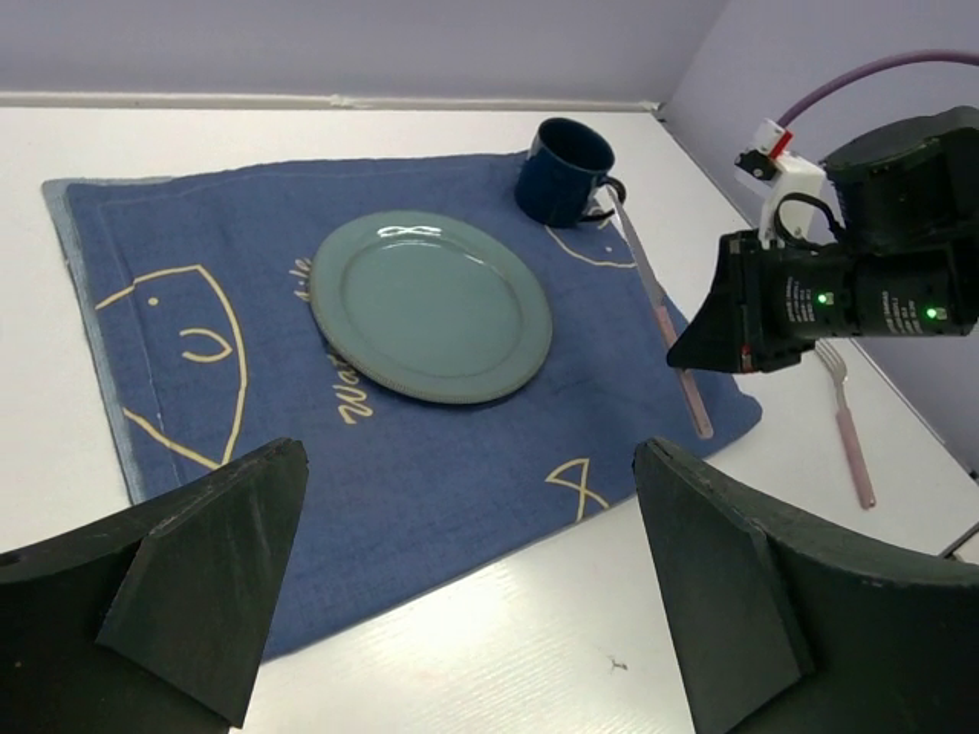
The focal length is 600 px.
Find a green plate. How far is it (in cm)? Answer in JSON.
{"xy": [422, 302], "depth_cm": 53.2}
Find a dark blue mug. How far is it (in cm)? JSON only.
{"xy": [586, 164], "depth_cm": 66.8}
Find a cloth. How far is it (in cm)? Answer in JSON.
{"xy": [216, 363], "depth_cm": 43.2}
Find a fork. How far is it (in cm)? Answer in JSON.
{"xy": [831, 358], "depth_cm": 70.5}
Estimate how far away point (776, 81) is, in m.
0.82
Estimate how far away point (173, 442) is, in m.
0.39
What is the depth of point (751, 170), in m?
0.41
